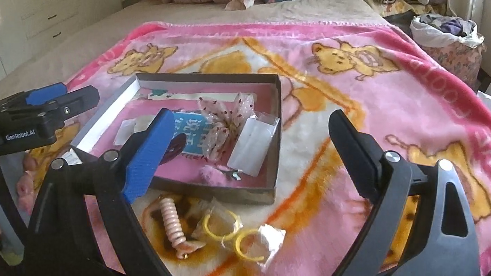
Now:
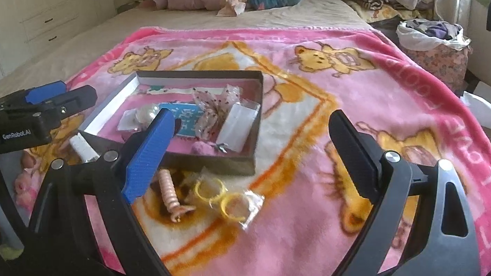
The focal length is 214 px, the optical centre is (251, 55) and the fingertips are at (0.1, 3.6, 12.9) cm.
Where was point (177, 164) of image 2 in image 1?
[183, 190]
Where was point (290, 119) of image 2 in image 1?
[312, 132]
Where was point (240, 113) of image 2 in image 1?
[256, 130]
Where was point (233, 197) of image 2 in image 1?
[249, 235]
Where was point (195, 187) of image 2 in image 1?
[204, 222]
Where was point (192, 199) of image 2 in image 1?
[201, 235]
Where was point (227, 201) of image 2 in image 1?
[242, 239]
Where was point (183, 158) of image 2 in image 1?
[189, 186]
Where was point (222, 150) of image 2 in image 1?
[235, 178]
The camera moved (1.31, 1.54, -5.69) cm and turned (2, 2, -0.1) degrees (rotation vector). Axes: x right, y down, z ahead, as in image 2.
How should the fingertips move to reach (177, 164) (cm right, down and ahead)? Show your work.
In image 1: (183, 190)
Lens distortion: too large to triangulate
Depth by eye ≈ 23.9 cm
Right of the camera ≈ -9.5 cm
Down from the camera ≈ 14.1 cm
From the fingertips = (right, down, depth) − fingertips = (-9.5, 14.1, 23.9) − (0.1, 3.6, 12.9) = (-9.6, 10.5, 11.0) cm
If I closed now, would that point be between the fingertips? no
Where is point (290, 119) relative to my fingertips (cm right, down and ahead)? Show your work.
In image 1: (312, 132)
Lens distortion: too large to triangulate
Depth by eye ≈ 33.7 cm
Right of the camera ≈ 6.5 cm
Down from the camera ≈ 10.6 cm
From the fingertips = (right, down, depth) − fingertips = (6.5, 10.6, 33.7) − (0.1, 3.6, 12.9) = (6.4, 7.0, 20.8) cm
If I closed now, would that point be between the fingertips? no
